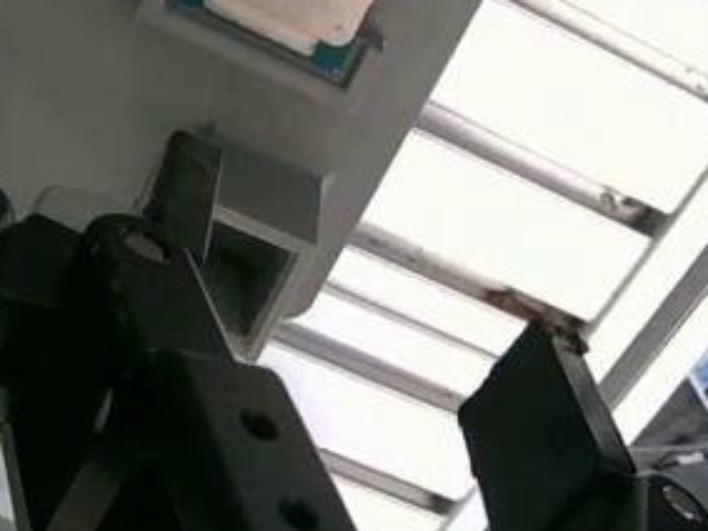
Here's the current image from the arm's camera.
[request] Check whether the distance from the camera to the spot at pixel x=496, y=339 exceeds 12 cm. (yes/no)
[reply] yes
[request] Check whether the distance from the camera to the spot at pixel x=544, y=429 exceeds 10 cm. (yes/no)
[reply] yes
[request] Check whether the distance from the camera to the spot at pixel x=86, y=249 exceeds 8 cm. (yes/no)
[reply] yes
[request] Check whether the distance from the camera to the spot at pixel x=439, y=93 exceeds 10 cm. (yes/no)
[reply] yes
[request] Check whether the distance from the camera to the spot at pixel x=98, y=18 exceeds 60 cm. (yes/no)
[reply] no
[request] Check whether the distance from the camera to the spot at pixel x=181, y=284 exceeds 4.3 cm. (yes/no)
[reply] yes
